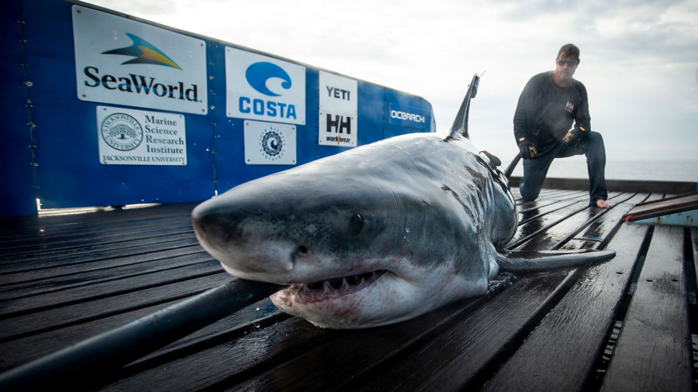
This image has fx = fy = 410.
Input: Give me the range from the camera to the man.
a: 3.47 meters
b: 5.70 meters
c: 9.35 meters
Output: a
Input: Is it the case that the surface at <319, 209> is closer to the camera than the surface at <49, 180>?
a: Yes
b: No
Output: a
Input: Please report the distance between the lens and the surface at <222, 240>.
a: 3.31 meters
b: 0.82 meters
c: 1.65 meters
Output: b
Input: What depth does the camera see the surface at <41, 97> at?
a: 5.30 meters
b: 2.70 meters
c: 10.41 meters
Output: b
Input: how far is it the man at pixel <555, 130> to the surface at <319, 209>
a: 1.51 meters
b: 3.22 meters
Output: b
